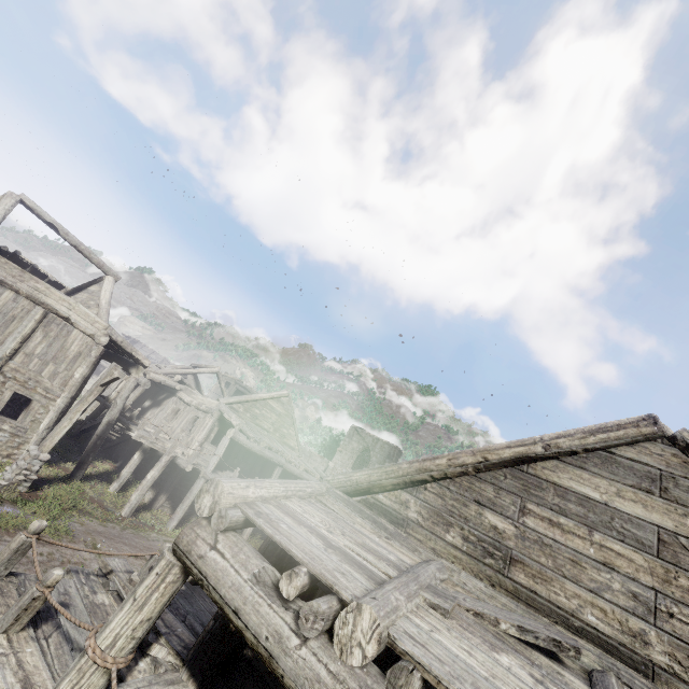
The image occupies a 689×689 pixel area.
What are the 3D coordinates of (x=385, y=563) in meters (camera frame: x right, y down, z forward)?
(0.50, 2.62, 4.12)

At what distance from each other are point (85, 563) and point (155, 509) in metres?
8.24

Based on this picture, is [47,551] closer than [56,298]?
Yes

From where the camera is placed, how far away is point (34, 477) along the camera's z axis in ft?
37.6

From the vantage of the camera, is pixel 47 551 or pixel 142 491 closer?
pixel 47 551

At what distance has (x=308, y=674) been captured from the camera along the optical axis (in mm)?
2787

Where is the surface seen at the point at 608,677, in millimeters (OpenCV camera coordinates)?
(2636, 3323, 3436)

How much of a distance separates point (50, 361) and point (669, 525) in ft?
57.9

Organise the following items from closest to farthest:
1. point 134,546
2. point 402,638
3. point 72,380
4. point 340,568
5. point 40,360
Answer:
1. point 402,638
2. point 340,568
3. point 134,546
4. point 40,360
5. point 72,380

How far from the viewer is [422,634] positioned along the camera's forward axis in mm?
3033

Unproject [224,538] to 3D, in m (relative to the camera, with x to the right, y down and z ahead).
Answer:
(-1.35, 2.18, 3.87)

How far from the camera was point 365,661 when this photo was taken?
275cm

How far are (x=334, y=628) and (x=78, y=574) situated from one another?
562 cm

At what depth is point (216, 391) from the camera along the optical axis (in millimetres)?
43281

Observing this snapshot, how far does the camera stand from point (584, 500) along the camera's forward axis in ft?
15.4

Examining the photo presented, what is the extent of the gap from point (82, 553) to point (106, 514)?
13.4 feet

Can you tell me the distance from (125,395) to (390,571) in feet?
50.4

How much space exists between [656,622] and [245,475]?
20.7 m

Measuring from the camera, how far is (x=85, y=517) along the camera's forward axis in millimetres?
11922

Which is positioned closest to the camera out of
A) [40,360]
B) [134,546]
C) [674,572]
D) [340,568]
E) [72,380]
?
[340,568]

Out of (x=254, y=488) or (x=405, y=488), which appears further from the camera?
(x=405, y=488)

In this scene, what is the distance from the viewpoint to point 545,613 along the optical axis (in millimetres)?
4273

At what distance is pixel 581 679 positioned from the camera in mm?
3398
